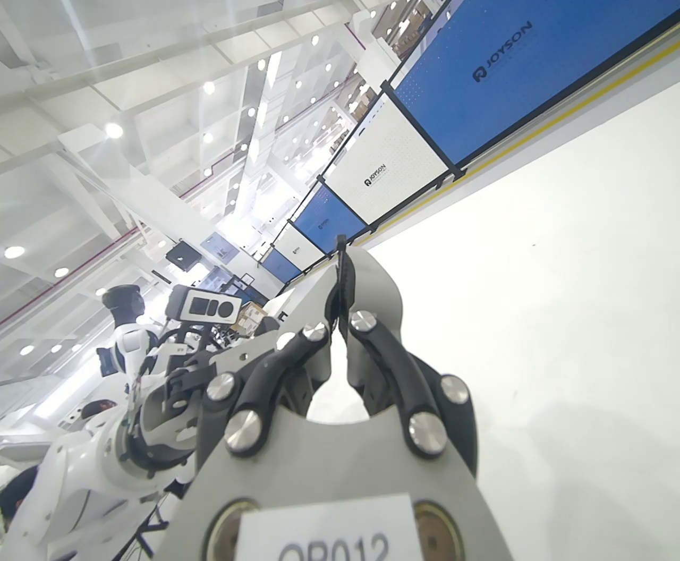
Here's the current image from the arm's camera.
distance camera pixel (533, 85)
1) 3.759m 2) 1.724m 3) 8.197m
2
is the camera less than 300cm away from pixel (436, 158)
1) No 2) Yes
2
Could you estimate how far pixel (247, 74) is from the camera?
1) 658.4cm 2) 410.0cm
1
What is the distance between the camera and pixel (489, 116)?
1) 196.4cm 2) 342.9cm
1
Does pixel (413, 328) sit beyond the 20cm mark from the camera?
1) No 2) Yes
2
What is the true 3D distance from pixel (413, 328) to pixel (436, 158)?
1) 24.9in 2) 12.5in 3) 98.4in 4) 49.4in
3
